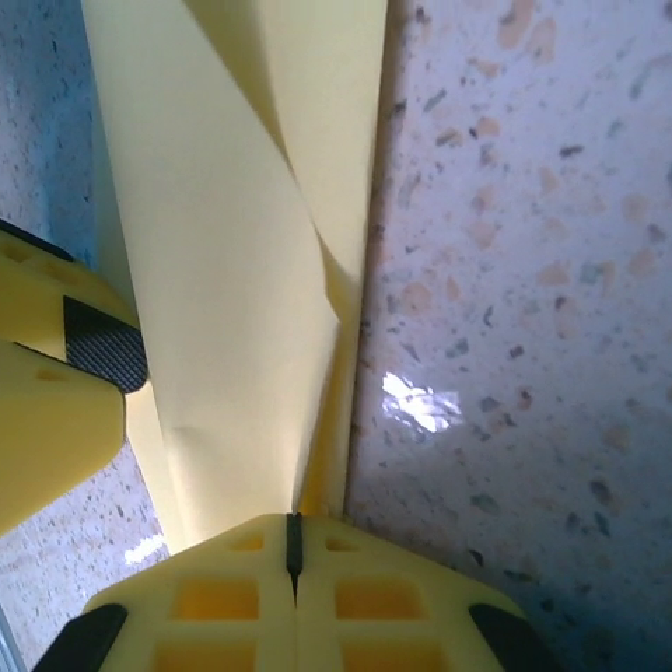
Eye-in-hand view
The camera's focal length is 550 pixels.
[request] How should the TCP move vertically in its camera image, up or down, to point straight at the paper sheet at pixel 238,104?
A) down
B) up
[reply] B
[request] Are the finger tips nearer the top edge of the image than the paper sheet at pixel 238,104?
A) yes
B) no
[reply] B
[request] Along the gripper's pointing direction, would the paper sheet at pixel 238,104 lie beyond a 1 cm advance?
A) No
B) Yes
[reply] B
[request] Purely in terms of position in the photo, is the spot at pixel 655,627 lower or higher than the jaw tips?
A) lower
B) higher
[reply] A
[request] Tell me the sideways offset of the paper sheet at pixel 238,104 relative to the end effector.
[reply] left: 0.9 cm
